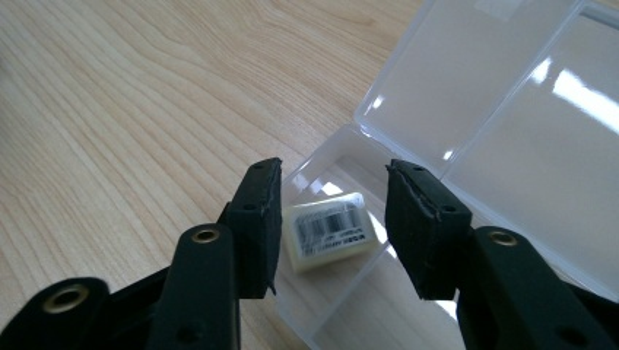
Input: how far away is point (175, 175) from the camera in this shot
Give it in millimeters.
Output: ~140 mm
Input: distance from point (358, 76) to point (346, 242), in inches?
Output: ~3.7 in
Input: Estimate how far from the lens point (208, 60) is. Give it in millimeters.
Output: ~177 mm
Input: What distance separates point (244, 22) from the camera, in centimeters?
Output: ~19.4 cm
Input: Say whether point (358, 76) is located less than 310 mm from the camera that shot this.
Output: Yes
